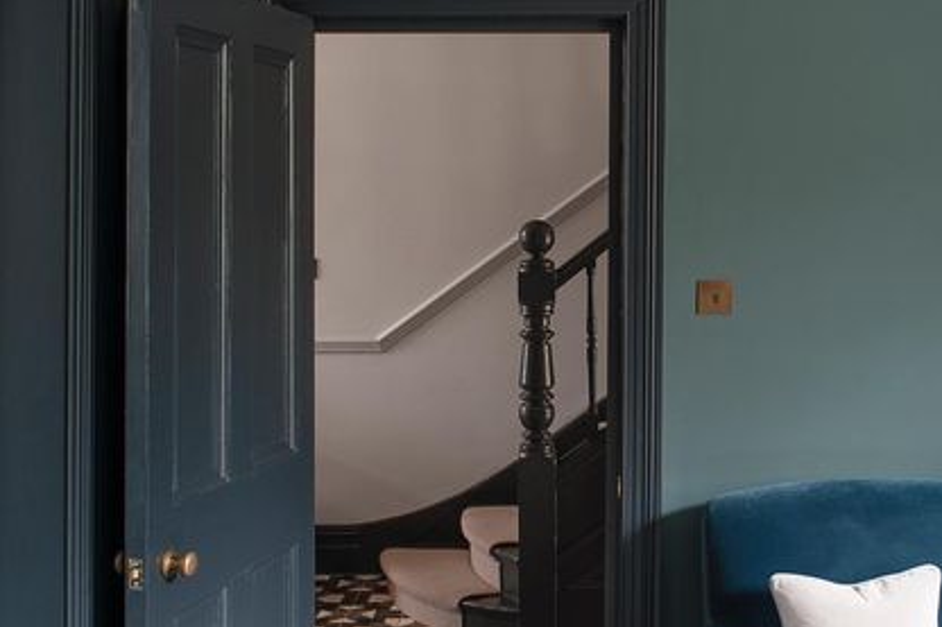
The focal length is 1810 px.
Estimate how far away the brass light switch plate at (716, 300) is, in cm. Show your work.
Opposite edges: (695, 297), (734, 297)
True size ≈ 9.7 cm
Size in the image = 734 - 695 = 39 px
Depth = focal length * true size / size in the image = 1810 * 9.7 / 39 = 450.2 cm
